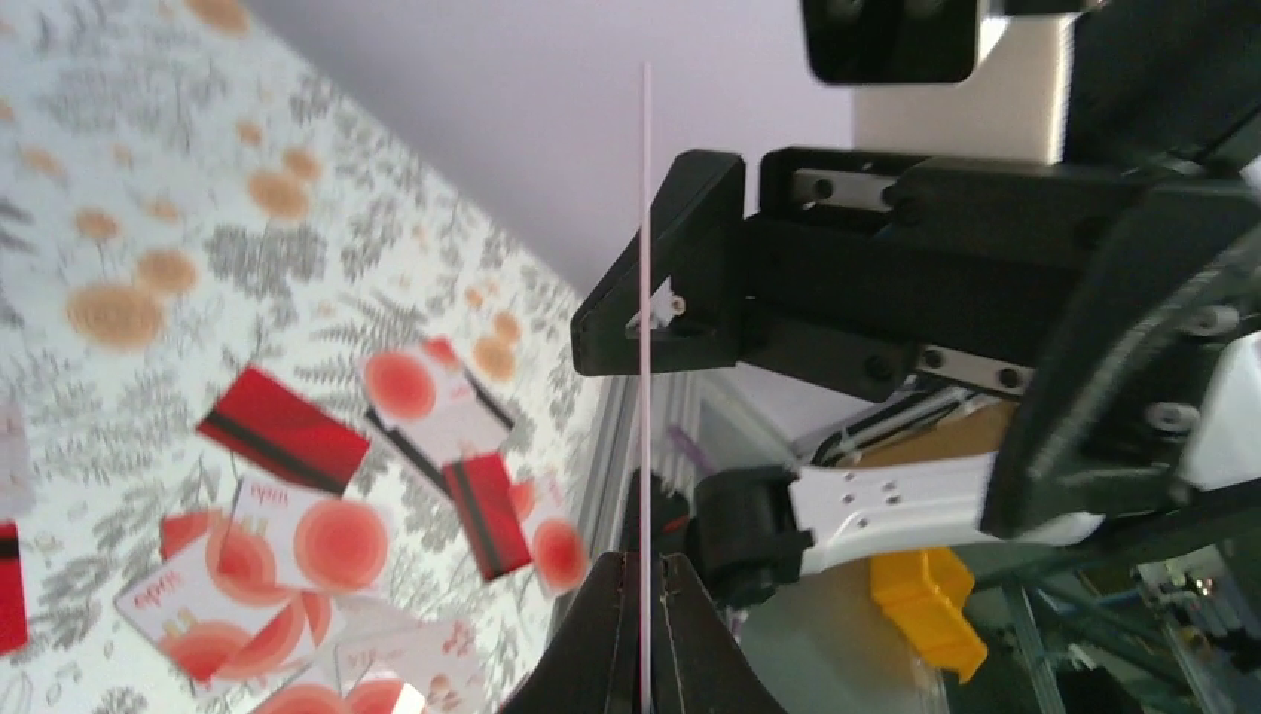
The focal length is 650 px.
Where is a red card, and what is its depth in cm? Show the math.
Position in the image: (479, 475)
Endpoints: (471, 460), (508, 571)
Apparent span = sqrt((508 - 471)^2 + (571 - 460)^2) = 117 px
Actual span: about 8.2 cm
Distance = focal length * actual span / apparent span = 650 * 8.2 / 117 = 45.6 cm
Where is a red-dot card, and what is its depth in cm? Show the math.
Position in the image: (198, 610)
Endpoints: (167, 562), (249, 644)
Apparent span = sqrt((249 - 167)^2 + (644 - 562)^2) = 116 px
Actual span: about 5.5 cm
Distance = focal length * actual span / apparent span = 650 * 5.5 / 116 = 30.8 cm
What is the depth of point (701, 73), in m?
0.563
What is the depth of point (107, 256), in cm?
34.7
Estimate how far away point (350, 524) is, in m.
0.373
